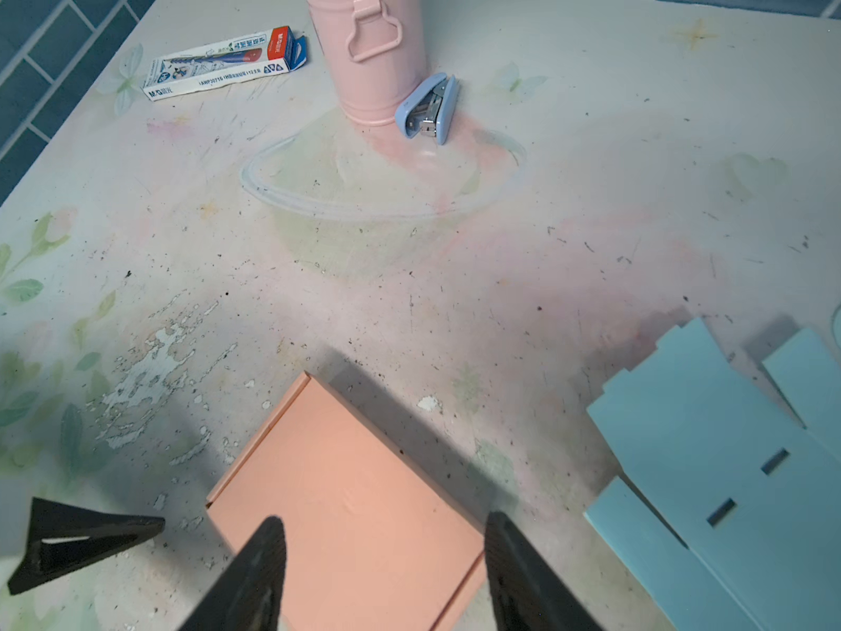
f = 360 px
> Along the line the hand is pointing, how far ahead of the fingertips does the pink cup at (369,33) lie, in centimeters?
approximately 27.9 cm
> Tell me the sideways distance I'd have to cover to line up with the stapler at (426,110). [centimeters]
4.5 cm right
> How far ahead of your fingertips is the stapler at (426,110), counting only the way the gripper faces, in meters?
approximately 0.305 m
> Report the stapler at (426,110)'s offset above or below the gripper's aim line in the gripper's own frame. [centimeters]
10.8 cm up
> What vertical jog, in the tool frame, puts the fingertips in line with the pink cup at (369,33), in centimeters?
15.5 cm up
